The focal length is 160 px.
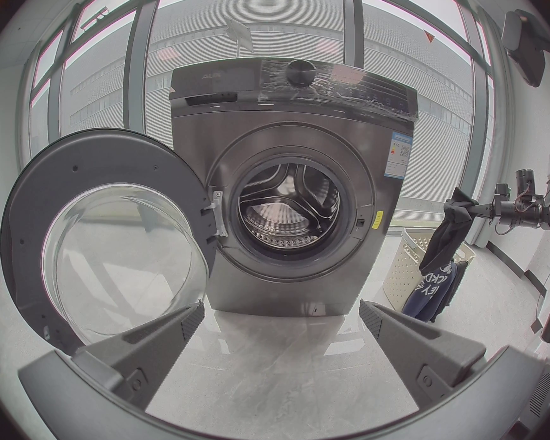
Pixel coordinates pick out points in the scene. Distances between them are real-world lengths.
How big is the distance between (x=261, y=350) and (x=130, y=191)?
0.626 m

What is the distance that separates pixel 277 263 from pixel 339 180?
294 millimetres

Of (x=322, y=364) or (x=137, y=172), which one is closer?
(x=137, y=172)

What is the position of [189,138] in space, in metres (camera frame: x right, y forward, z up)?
(-0.198, 0.331, 0.188)

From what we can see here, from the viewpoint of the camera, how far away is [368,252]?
45.6 cm

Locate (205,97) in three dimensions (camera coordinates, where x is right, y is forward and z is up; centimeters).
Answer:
(-14.9, 28.3, 26.0)

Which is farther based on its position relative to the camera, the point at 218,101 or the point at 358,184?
the point at 358,184

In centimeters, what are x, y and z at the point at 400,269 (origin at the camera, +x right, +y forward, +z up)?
(57.5, 61.8, -22.8)

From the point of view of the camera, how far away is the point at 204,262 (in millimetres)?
275

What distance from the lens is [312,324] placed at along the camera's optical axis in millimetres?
605

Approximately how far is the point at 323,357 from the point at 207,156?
74.0cm

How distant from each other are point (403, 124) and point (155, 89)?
1487 millimetres

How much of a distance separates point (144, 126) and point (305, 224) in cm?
136.6

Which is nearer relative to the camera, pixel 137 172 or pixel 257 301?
pixel 137 172

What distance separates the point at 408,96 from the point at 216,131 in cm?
45.1

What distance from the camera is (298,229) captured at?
754 mm

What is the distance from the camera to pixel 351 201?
393mm

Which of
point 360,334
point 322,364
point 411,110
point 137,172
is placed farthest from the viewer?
point 360,334

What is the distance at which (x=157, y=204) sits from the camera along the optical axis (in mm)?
252

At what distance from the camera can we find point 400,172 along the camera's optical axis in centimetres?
34.2

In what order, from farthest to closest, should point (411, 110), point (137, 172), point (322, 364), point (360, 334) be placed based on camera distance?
point (360, 334), point (322, 364), point (411, 110), point (137, 172)

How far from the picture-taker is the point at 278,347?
51.6 centimetres

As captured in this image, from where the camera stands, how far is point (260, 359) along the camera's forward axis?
1.544ft
